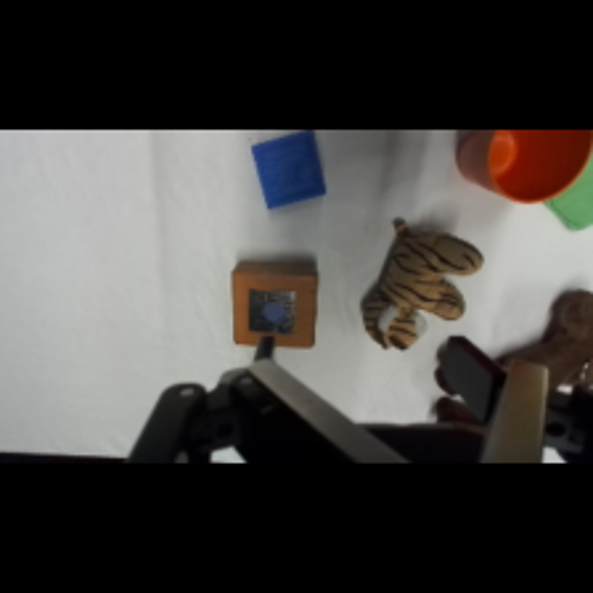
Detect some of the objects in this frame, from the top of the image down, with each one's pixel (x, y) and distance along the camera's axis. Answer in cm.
- orange cup: [520, 165], 30.6 cm
- blue block: [289, 168], 27.5 cm
- tiger plush toy: [411, 281], 31.0 cm
- orange square block: [279, 300], 33.2 cm
- brown plush toy: [567, 350], 36.0 cm

